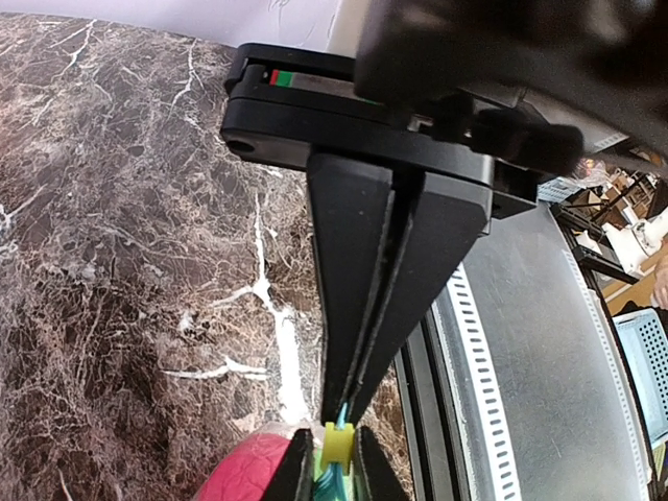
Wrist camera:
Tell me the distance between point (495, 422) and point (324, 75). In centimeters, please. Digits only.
33.6

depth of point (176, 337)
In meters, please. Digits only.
0.223

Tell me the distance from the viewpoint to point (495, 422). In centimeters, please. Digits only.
29.1

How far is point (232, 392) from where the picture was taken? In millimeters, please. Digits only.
219

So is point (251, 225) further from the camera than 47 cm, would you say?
no

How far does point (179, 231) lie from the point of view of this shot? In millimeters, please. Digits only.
269

